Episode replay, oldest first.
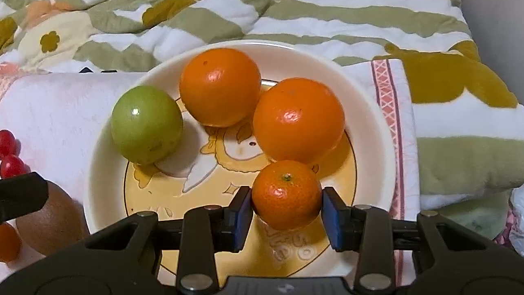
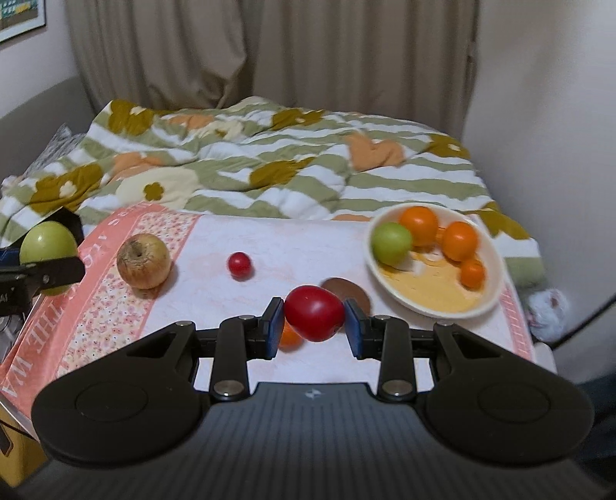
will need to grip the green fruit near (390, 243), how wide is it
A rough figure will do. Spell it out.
Five centimetres.
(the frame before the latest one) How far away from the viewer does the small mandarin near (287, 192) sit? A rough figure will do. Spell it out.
Thirteen centimetres.
